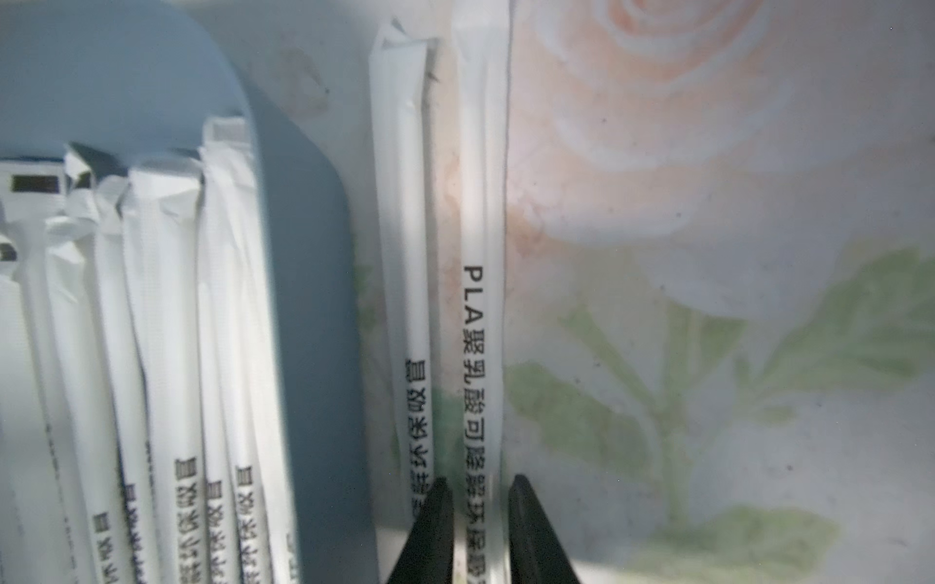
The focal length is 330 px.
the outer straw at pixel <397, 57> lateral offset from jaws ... left: 20 mm
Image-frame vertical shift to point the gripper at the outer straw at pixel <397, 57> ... up
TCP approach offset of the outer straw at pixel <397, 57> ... 41 mm
